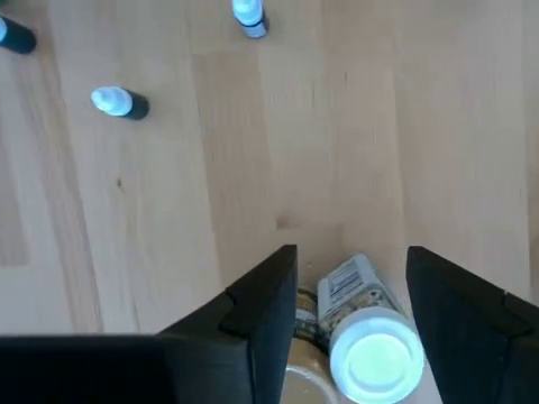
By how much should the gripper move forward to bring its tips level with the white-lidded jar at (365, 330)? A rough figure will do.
4 centimetres.
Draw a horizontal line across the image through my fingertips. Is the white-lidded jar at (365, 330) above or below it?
In the image, the white-lidded jar at (365, 330) is below the fingertips.
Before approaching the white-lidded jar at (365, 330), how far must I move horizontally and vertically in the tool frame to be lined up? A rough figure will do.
1 centimetre right and 6 centimetres down.
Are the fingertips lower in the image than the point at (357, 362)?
No.
